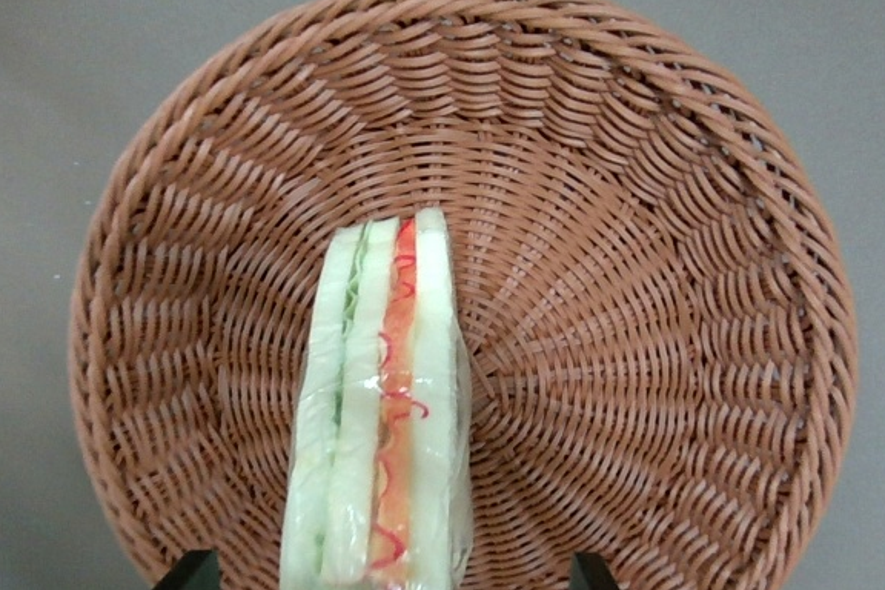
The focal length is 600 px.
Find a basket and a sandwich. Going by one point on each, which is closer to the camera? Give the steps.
Basket: pixel (672, 301), depth: about 25.0 cm
Sandwich: pixel (383, 454), depth: about 17.8 cm
Comparison: 17.8 < 25.0
Closer: sandwich
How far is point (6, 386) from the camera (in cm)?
29.3
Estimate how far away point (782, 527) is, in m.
0.219
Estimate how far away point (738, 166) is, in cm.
20.3
